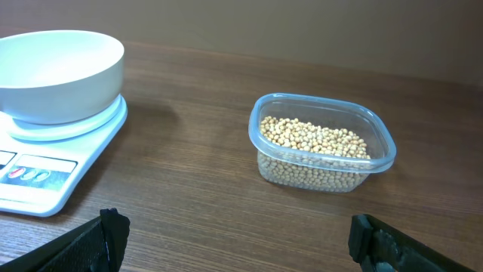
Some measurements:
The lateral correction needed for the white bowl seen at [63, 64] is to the left.
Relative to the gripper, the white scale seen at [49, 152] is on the left.
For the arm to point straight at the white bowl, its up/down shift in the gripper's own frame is 1.7cm up.
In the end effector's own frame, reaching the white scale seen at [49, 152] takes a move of 22.2cm left, 6.4cm down and 17.6cm forward.
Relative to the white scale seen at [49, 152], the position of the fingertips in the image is lower.
